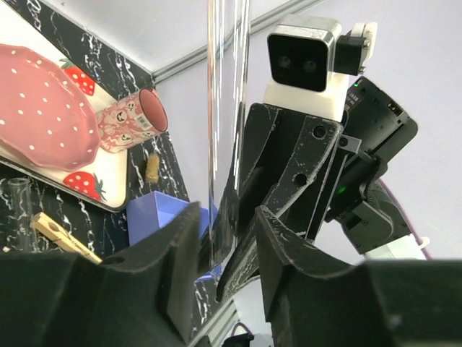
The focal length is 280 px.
- Is the plate @ (48,123) situated within 100 cm of the tips of the gripper's fingers, straight-line? Return a boolean.
= True
- With the tray @ (97,183) as the goal, is the required motion of the tube @ (23,238) to the left or to the right in the image?
= right
- Does the tray @ (97,183) need to move down or up in the image so that it reaches the tube @ (23,238)?
= down
- Along the gripper's pointing axis, does a displacement of 15 cm leave the fingertips short of the plane level with the tray @ (97,183)? Return a boolean.
= True
